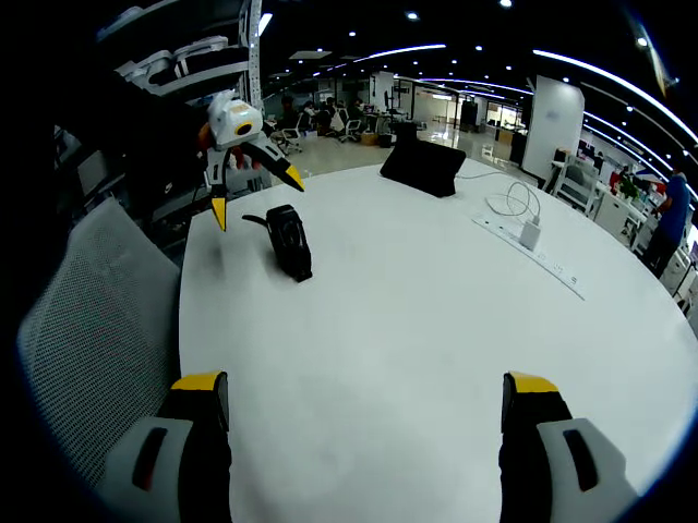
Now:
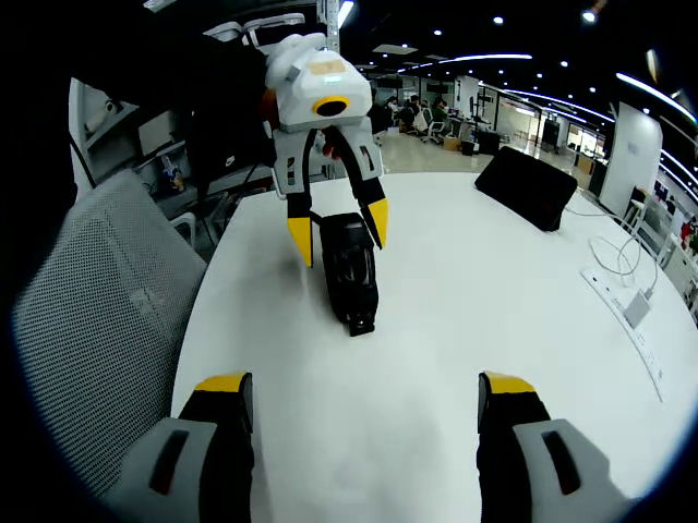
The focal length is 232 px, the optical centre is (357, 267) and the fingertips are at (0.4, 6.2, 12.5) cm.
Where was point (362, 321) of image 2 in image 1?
[303, 270]
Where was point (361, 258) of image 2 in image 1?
[295, 229]
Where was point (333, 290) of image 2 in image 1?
[280, 254]
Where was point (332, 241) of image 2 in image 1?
[277, 223]
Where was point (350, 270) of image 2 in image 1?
[290, 237]
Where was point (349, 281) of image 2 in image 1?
[290, 244]
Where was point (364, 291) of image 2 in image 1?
[301, 250]
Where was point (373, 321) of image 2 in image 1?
[310, 269]
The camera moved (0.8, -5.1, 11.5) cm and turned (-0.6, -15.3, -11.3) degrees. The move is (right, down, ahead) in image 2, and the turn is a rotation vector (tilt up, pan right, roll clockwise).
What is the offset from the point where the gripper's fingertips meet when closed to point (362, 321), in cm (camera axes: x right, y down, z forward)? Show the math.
Match in image 1: (303, 270)
Lens distortion: small
With the camera's turn undone = (303, 270) rotated by (0.6, 15.3, 11.3) degrees = (366, 263)
Disparity in y = 263 - 321 = -58 px
Pixels from centre = 263 - 267 = -4 px
Depth = (focal length * move down - pixels from centre * move ahead) / disparity = (232 * (-5.1) - (-4) * 11.5) / (-58) = (-1183.2 - (-46)) / (-58) = -1137.2 / (-58) = 19.6 cm
Right of the camera = (x - centre x) * depth / focal length = (362 - 357) * 19.6 / 232 = 0.4 cm
Down from the camera = (y - centre y) * depth / focal length = (321 - 267) * 19.6 / 232 = 4.6 cm
Offset = (right, down, depth) - fingertips = (0.4, 4.6, 19.6) - (0.4, 6.2, 12.5) = (0.0, -1.6, 7.1) cm
If I closed now, would that point be between the fingertips? no
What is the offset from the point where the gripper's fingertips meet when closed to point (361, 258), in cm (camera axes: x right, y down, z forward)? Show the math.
Match in image 1: (295, 229)
Lens distortion: too large to triangulate
Estimated depth ~ 18.6 cm
Right of the camera = (x - centre x) * depth / focal length = (361 - 357) * 18.6 / 232 = 0.3 cm
Down from the camera = (y - centre y) * depth / focal length = (258 - 267) * 18.6 / 232 = -0.7 cm
Offset = (right, down, depth) - fingertips = (0.3, -0.7, 18.6) - (0.4, 6.2, 12.5) = (-0.1, -6.9, 6.1) cm
If I closed now, would that point be between the fingertips? no
